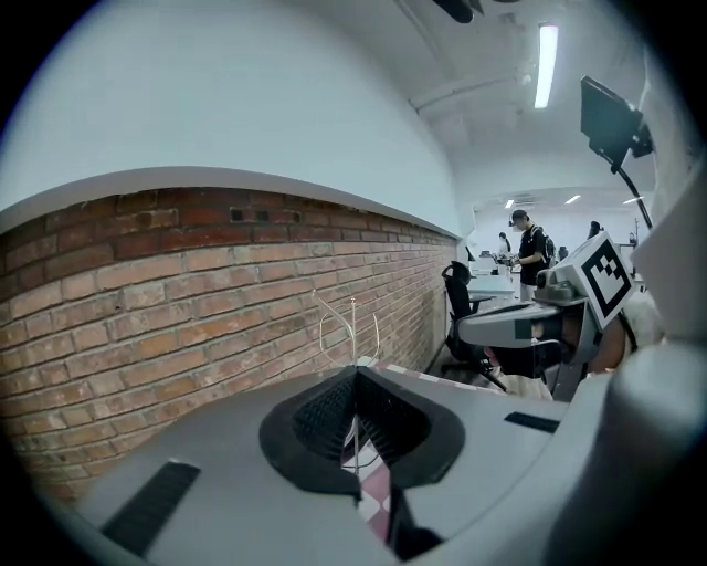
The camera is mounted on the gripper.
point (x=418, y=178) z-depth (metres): 1.00
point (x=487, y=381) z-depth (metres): 1.17
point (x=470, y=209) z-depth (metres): 2.27
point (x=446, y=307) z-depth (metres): 1.94
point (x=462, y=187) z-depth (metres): 2.25
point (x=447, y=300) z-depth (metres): 1.90
